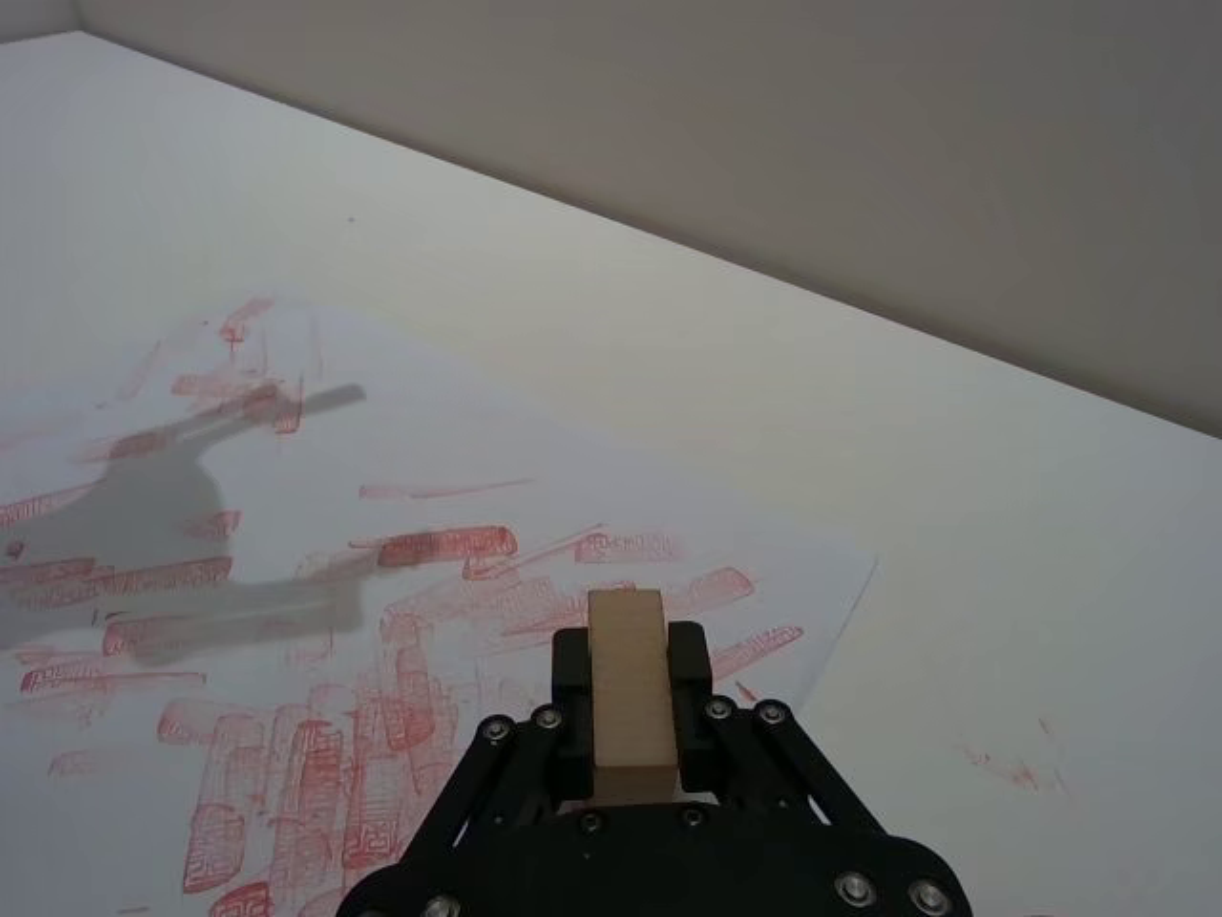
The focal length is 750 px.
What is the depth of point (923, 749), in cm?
19.0
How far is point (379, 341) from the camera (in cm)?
30.4
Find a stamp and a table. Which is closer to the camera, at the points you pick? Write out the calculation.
Stamp: pixel (629, 694), depth ≈ 15.8 cm
Table: pixel (993, 480), depth ≈ 25.6 cm
Compare the depths: 15.8 < 25.6
Answer: stamp
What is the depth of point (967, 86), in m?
0.273
